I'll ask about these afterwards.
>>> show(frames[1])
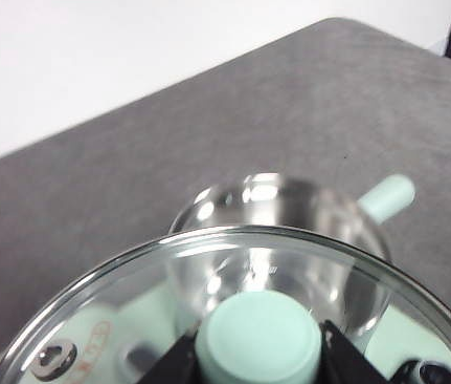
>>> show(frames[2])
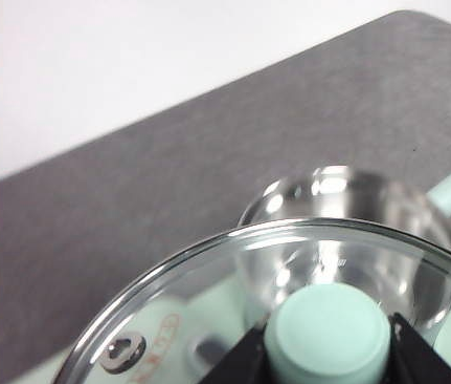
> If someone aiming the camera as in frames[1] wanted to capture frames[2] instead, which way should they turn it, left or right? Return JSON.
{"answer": "left"}
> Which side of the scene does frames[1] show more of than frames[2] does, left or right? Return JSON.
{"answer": "right"}
